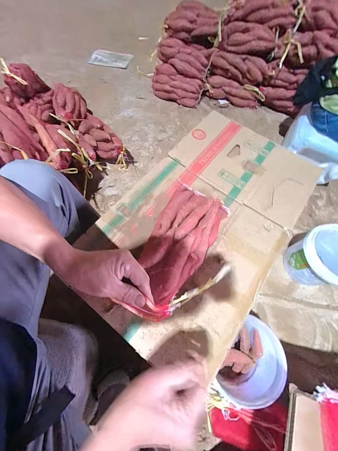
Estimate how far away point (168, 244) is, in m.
0.39
